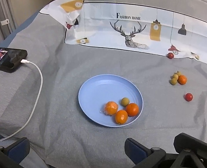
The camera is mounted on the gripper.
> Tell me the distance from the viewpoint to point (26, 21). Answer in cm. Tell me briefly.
From where the picture was taken, point (26, 21) is about 49.4 cm away.
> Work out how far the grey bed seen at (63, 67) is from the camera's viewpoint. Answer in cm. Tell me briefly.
The camera sees the grey bed seen at (63, 67) at a depth of 53.0 cm.
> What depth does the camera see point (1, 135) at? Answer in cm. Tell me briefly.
Point (1, 135) lies at roughly 24.9 cm from the camera.
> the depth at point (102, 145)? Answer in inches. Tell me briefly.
Along the camera's viewing axis, point (102, 145) is 13.5 in out.
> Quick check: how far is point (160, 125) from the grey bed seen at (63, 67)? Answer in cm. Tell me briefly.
Going straight from point (160, 125) to the grey bed seen at (63, 67) covers 39.4 cm.
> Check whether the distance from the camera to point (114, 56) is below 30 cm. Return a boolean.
false
